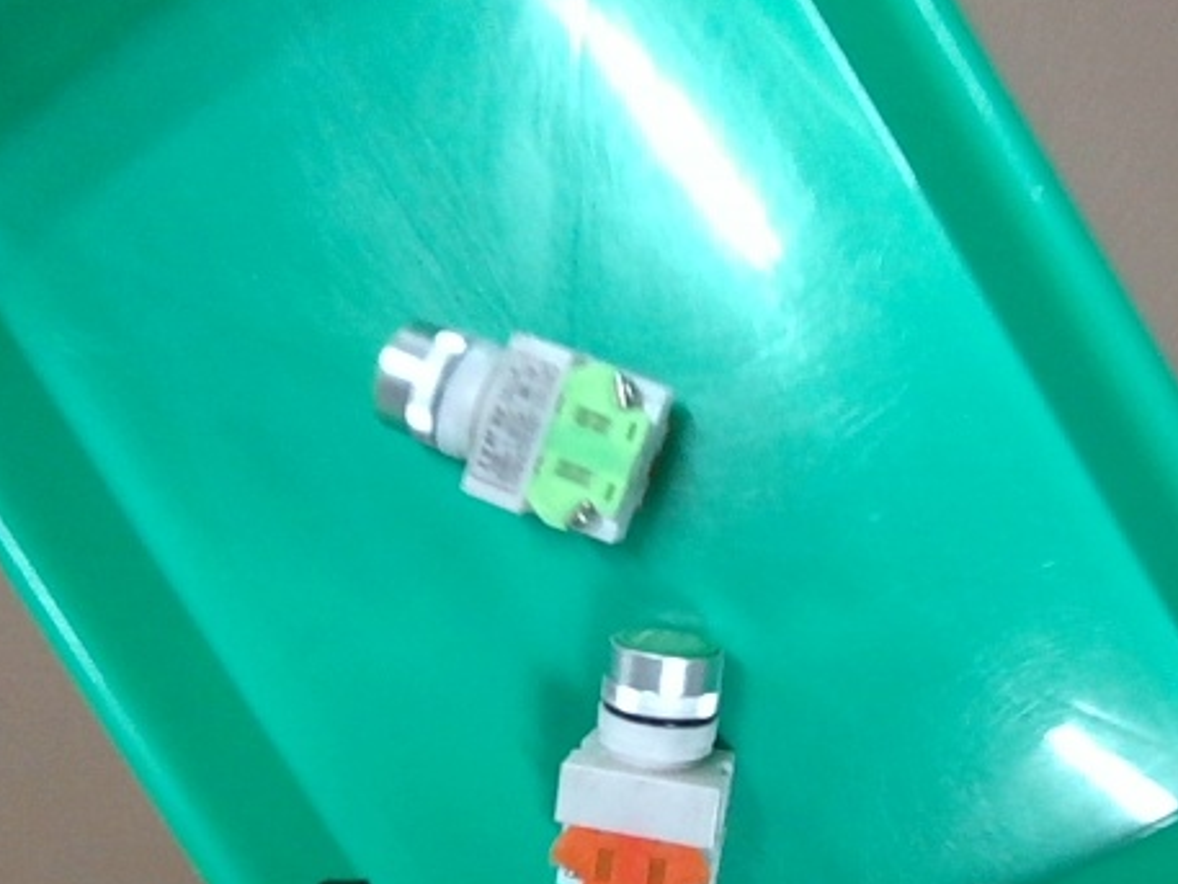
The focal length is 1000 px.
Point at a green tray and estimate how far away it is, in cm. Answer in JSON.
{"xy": [738, 171], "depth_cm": 23.1}
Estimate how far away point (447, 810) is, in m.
0.259
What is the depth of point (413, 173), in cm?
23.9
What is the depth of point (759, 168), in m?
0.230
